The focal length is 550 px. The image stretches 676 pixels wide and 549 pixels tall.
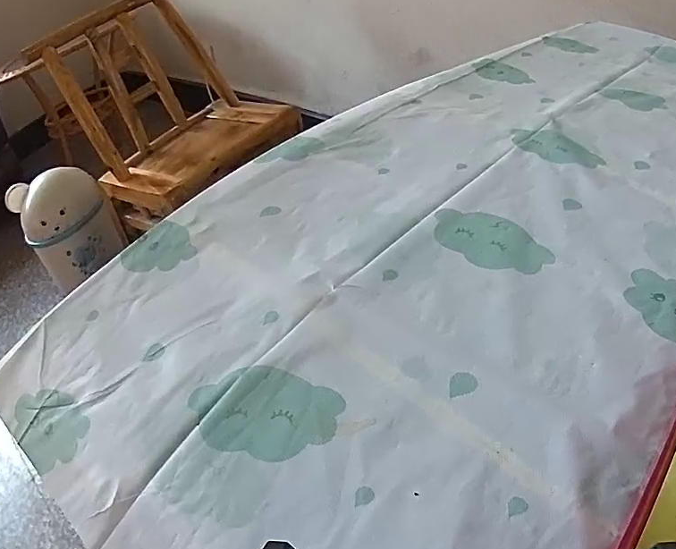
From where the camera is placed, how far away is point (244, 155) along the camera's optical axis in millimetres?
1178

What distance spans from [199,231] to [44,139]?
93.98 inches

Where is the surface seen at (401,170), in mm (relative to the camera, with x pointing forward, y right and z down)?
(357, 39, -69)

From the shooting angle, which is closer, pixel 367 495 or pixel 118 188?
pixel 367 495

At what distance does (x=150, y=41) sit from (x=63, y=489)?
7.649 feet

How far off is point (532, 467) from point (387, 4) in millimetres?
1244

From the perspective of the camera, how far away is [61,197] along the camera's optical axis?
1.209m

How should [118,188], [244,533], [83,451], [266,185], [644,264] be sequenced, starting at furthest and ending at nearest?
1. [118,188]
2. [266,185]
3. [644,264]
4. [83,451]
5. [244,533]

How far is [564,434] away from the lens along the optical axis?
7.67 inches

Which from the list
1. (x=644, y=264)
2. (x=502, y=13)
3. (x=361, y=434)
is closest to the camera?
(x=361, y=434)

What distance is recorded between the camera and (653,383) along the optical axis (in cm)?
20.5

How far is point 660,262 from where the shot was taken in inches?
10.32

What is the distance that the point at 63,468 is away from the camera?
22.7cm

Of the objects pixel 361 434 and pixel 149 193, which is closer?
pixel 361 434

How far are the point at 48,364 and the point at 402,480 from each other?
8.25 inches

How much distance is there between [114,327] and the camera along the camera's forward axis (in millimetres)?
288

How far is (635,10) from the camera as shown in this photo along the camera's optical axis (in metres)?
0.782

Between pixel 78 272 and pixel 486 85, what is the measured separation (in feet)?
3.751

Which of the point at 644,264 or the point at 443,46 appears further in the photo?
the point at 443,46

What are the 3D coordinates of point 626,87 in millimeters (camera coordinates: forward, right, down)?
(449, 253, -191)

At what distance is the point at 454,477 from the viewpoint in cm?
19.0

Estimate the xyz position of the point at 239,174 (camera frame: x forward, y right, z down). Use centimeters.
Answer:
(38.0, -7.0, -7.1)

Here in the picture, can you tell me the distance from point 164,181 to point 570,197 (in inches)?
36.72
